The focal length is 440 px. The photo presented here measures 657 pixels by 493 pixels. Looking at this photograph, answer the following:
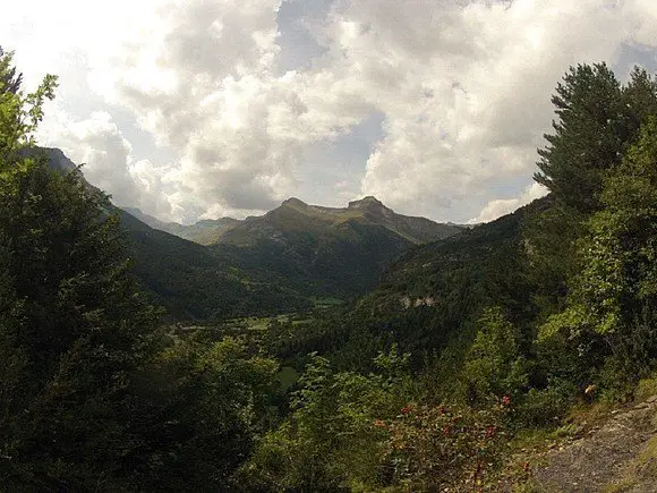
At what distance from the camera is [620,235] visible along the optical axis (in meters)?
15.0

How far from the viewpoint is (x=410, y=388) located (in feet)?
46.8

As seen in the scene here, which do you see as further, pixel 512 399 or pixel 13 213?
pixel 512 399

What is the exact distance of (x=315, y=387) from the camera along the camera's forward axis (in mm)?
14824

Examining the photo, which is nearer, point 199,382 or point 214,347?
point 199,382

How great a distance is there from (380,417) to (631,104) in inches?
711

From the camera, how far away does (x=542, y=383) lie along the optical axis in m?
18.5

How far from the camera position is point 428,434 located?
387 inches

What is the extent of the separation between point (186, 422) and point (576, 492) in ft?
31.7

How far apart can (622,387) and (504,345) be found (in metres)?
4.25

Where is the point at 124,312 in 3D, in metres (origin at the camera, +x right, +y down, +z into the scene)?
(-5.75, 1.85, 12.45)

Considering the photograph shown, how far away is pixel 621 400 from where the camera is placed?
12637mm

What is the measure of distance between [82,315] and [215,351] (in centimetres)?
1242

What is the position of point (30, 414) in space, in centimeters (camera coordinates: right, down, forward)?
(-600, 337, 891)

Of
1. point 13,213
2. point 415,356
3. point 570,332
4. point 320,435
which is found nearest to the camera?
point 13,213

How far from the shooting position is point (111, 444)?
10548mm

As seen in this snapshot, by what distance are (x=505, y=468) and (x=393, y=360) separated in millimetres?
5977

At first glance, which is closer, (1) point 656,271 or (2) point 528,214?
(1) point 656,271

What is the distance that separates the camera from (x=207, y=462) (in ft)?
40.8

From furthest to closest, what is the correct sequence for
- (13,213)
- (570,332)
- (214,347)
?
(214,347) > (570,332) > (13,213)

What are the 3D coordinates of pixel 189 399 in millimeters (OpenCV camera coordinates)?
(-3998, 4409, 12742)

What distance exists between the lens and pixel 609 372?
13673 millimetres

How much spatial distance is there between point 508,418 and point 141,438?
410 inches
